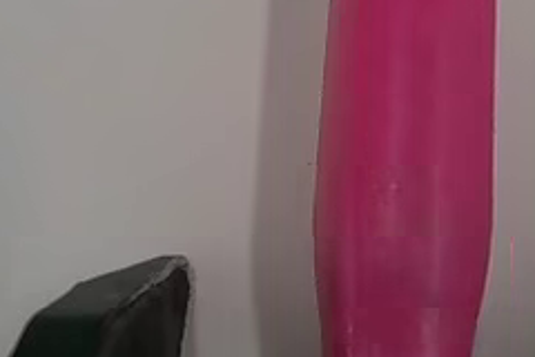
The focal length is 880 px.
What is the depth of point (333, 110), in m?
0.102
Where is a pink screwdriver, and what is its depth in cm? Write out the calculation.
Position in the image: (404, 155)
Edge pixels: (315, 269), (487, 275)
Size in pixels = sqrt((487 - 315)**2 + (275 - 269)**2) = 172 px
Physical size ~ 1.9 cm
Distance from the camera = focal length * physical size / size in pixels = 880 * 1.9 / 172 = 9.7 cm
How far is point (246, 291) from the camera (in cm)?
10.7
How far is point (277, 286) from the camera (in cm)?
10.8
